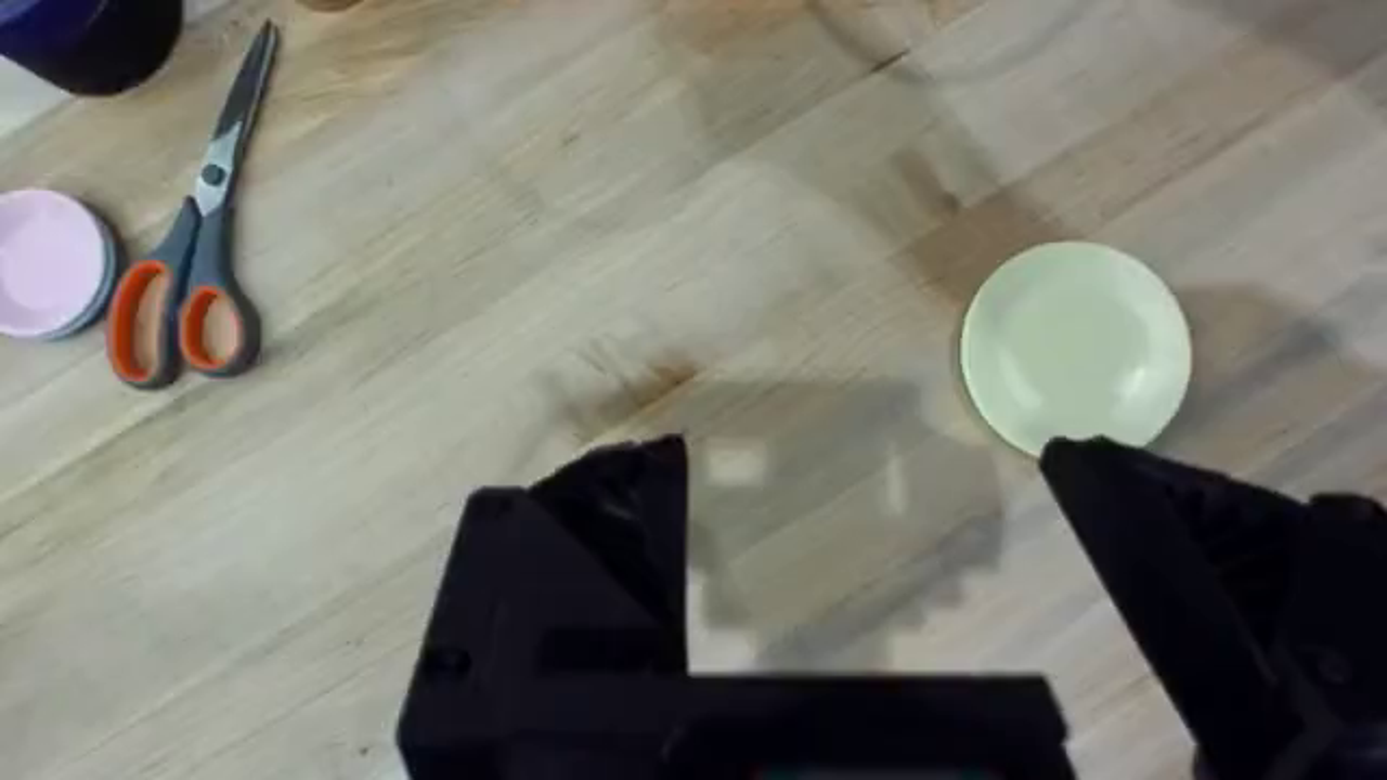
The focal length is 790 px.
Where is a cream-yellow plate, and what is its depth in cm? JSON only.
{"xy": [1078, 345], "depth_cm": 40.5}
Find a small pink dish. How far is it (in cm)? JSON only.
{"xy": [46, 265], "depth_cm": 42.3}
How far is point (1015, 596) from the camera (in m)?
0.401
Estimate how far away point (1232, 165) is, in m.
0.414
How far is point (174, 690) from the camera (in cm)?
41.4
